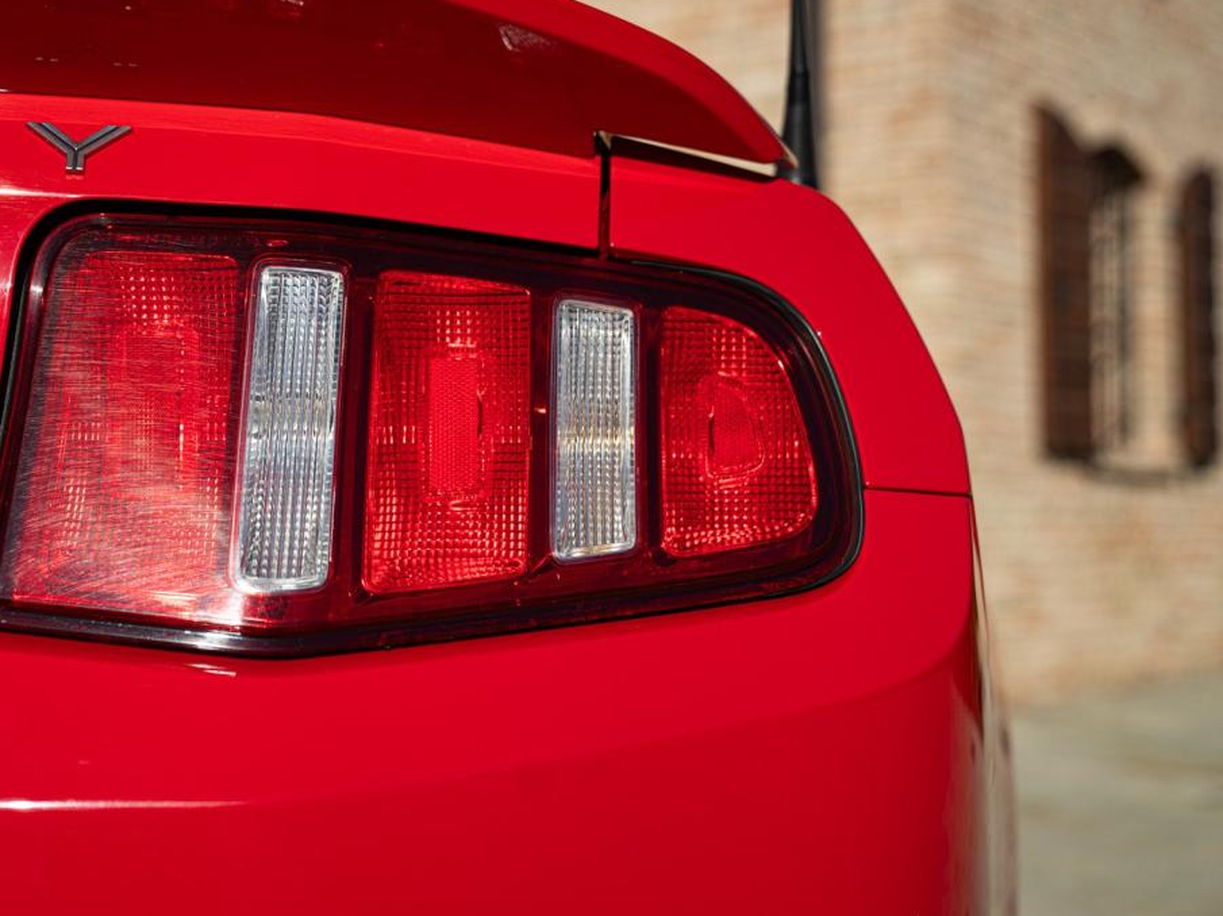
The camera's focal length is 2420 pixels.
length estimate for the black taillight housing (mm): 405
the black taillight housing range from camera (mm): 1161
viewer distance to the taillight trim (mm): 1150
